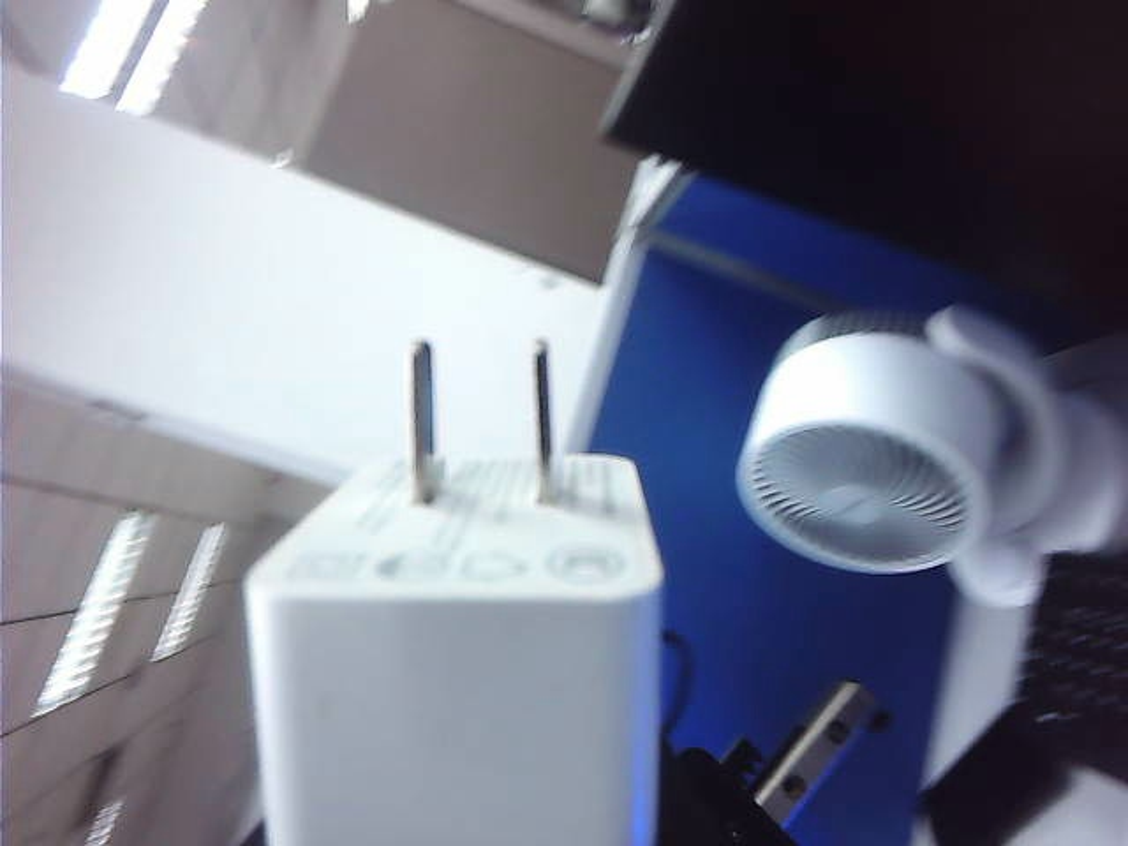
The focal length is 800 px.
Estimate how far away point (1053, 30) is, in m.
0.290
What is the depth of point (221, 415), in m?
1.793
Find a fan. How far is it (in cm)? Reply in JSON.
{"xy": [913, 445], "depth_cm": 61.1}
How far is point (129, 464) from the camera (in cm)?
385.9
